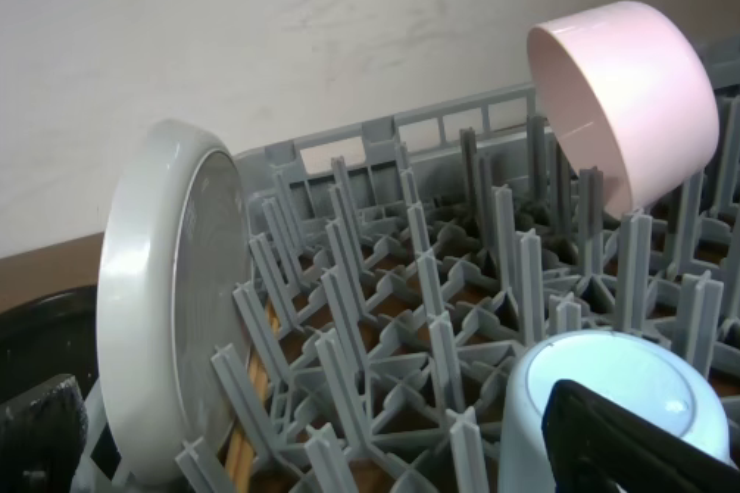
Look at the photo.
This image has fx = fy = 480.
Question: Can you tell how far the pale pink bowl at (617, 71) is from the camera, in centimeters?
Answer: 22.0 centimeters

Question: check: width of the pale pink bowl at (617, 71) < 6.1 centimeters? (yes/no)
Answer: no

